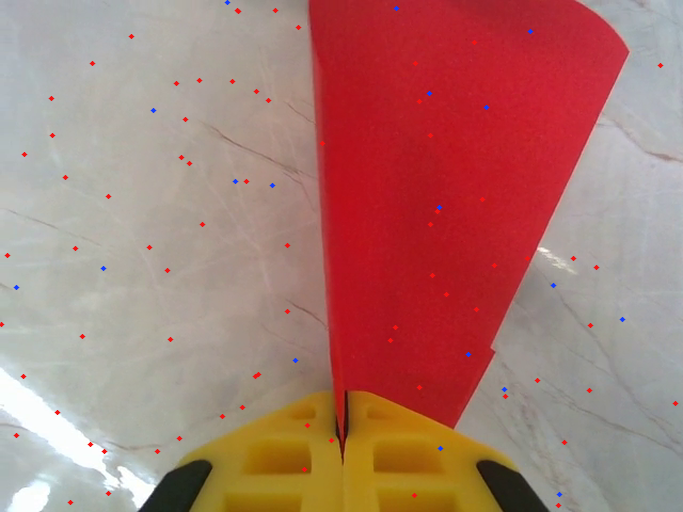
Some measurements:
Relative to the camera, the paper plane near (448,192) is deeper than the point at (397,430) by 4.6 cm.
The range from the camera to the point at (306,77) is 11.9 cm.
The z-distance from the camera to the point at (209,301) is 10.5 cm.
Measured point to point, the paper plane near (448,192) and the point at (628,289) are 6.0 cm apart.
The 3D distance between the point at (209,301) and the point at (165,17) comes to 8.1 cm.
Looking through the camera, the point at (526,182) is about 12.2 cm away.
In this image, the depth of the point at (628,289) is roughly 12.0 cm.
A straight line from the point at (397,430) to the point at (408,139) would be 7.9 cm long.
